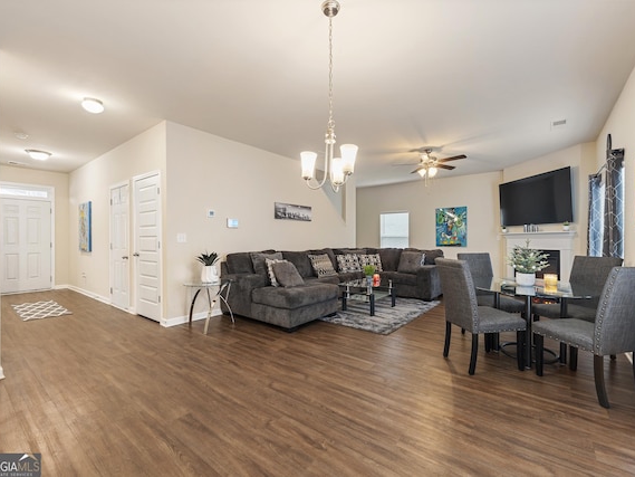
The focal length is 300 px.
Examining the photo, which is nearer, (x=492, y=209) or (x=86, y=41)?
(x=86, y=41)

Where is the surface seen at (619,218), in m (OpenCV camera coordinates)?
(3.39, -0.22, 3.24)

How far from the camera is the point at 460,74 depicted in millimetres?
2820

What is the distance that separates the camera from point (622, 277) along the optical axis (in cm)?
191

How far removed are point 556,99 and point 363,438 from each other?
4.04m

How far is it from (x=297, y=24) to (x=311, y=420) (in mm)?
2737

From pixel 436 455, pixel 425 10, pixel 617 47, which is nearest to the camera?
pixel 436 455

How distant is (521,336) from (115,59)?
4.33 meters

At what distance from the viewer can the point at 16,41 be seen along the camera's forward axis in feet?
8.13

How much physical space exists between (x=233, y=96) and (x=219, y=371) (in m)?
2.82

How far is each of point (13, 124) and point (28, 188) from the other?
3283mm

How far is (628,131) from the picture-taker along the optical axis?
293 cm

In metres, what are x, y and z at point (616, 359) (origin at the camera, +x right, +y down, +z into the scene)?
(2.86, 1.15, 2.77)

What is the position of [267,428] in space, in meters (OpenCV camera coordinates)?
(-0.30, 1.15, 1.82)

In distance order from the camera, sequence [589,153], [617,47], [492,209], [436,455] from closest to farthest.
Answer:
1. [436,455]
2. [617,47]
3. [589,153]
4. [492,209]

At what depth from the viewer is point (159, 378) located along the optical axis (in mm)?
2519

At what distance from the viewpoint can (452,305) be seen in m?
2.74

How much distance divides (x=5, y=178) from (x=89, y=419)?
23.1ft

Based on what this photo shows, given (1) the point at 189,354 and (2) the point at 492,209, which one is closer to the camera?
(1) the point at 189,354

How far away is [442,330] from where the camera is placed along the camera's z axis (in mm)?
3696

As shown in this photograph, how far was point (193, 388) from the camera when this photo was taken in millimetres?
2339

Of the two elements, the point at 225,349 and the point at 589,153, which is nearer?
the point at 225,349

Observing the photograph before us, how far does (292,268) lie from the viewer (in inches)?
171
